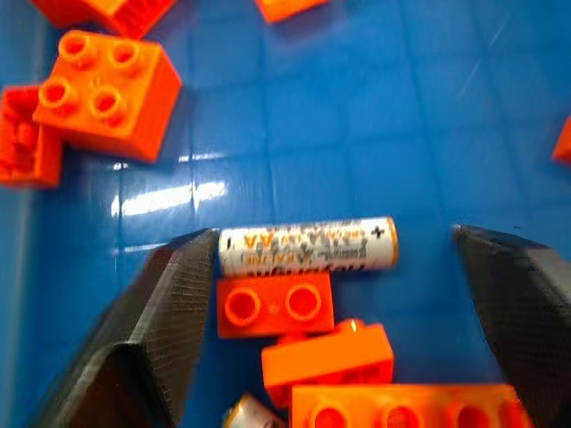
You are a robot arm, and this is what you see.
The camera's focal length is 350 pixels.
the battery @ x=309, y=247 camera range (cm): 10
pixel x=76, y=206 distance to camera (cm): 11
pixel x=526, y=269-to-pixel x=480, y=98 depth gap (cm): 5
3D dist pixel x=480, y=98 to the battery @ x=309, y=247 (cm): 8
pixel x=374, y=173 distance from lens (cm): 11
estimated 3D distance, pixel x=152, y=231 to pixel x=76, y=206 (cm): 3
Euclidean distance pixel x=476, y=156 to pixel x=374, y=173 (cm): 3
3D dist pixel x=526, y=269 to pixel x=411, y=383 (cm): 5
